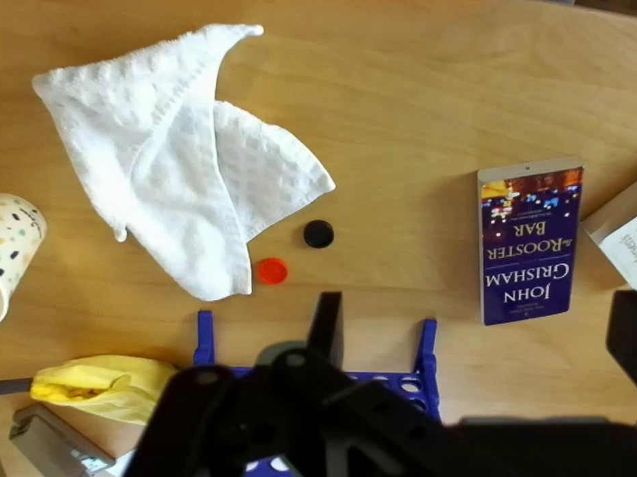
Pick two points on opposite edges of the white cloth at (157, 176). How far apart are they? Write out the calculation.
Physical size ~ 17.4 cm
Opposite edges: (93, 207), (272, 124)
Size in the image = sqrt((272 - 93)**2 + (207 - 124)**2) = 197 px
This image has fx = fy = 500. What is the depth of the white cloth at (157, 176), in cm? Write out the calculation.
Distance = focal length * physical size / size in the image = 500 * 17.4 / 197 = 44.2 cm
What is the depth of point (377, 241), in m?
0.54
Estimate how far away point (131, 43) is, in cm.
40.8
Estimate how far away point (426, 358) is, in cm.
60.6
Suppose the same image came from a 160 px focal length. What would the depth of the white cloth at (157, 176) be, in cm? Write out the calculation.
Distance = focal length * physical size / size in the image = 160 * 17.4 / 197 = 14.1 cm
